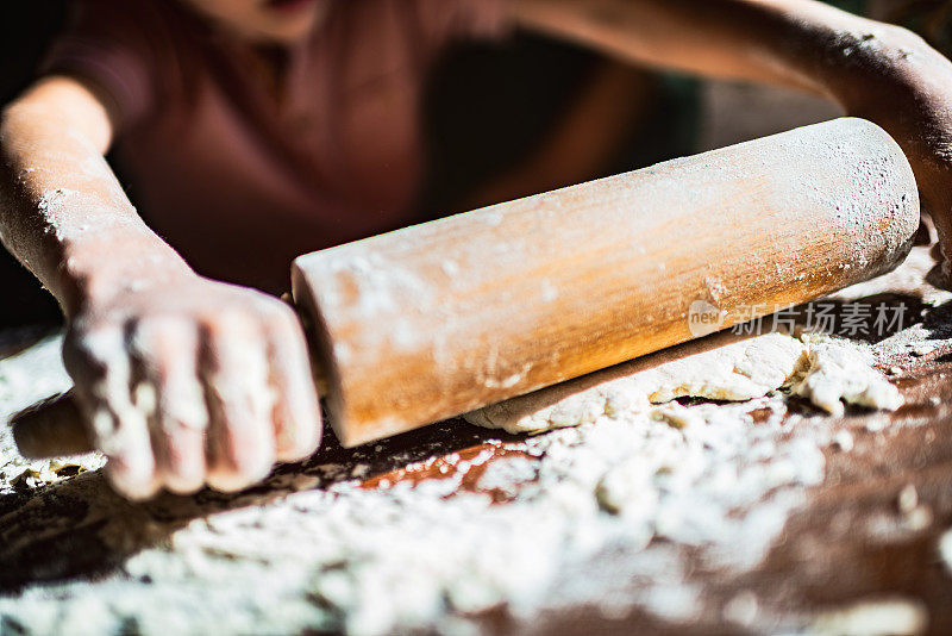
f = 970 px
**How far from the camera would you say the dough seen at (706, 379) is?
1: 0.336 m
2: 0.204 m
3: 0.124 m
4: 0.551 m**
1

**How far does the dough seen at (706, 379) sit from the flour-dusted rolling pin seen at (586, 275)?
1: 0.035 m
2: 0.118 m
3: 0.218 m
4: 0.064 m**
4

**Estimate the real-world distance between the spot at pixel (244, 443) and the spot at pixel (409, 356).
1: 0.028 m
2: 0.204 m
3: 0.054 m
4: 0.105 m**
3

